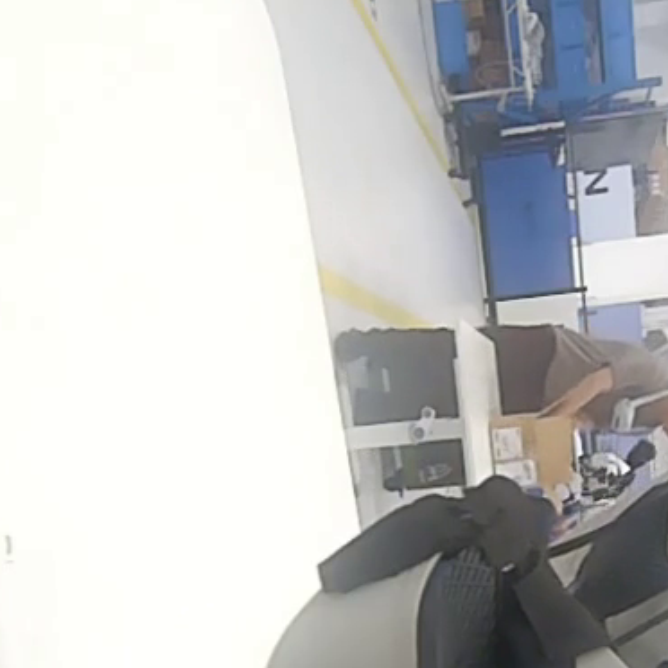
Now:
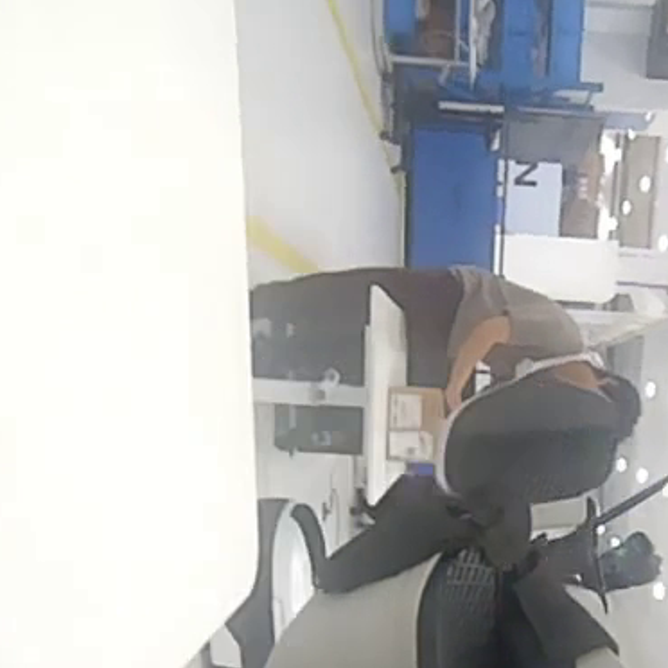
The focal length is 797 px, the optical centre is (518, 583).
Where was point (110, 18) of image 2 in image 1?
[165, 116]
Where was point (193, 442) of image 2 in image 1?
[292, 500]
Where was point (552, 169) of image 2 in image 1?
[621, 172]
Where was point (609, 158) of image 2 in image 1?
out of view
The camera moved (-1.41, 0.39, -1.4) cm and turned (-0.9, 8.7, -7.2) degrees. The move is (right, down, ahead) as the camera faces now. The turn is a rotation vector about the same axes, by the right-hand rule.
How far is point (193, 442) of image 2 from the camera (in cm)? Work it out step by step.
In image 1: (292, 500)
Lens distortion: small
Corrected for the turn = (292, 500) rotated by (0.9, -8.7, 7.2) degrees = (168, 445)
Parallax in x = 168 - 193 = -25 px
Pixels from centre = 168 - 518 = -350 px
Depth = (focal length · move right - pixels from centre · move ahead) / parallax = (797 · (-1.41) - (-350) · (-1.4)) / (-25) = (-1123.77 - 490) / (-25) = -1613.77 / (-25) = 64.6 cm
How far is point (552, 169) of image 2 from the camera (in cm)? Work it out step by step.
In image 1: (621, 172)
Lens distortion: small
Corrected for the turn = (621, 172) rotated by (0.9, -8.7, 7.2) degrees = (551, 170)
Parallax in x = 551 - 552 = -1 px, too small to triangulate
Estimated depth ≈ 643.1 cm
